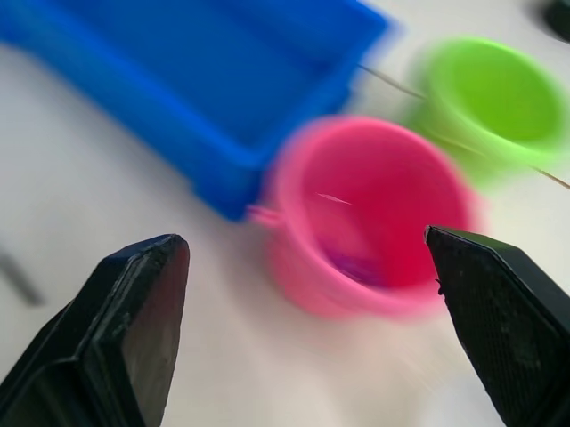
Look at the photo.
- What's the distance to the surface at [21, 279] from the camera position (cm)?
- The camera is 18.6 centimetres from the surface at [21, 279].
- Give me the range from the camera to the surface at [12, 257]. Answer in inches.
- Its depth is about 7.5 inches.
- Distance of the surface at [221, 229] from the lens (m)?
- The camera is 0.218 metres from the surface at [221, 229].
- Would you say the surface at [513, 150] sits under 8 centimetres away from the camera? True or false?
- false
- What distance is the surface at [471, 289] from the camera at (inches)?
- It's roughly 3.0 inches from the lens.
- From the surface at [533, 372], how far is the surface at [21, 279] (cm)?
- It's about 22.6 centimetres.
